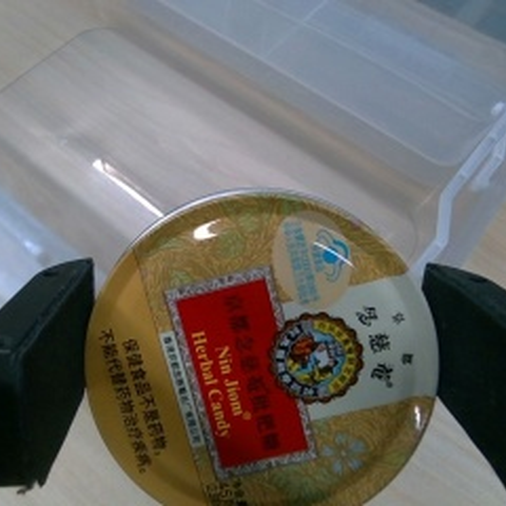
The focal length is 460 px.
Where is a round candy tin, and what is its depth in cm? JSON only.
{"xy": [262, 342], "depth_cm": 7.5}
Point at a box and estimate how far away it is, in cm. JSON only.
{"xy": [104, 110], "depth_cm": 33.8}
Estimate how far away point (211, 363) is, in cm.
7.6
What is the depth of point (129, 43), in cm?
36.8
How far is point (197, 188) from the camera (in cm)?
31.0
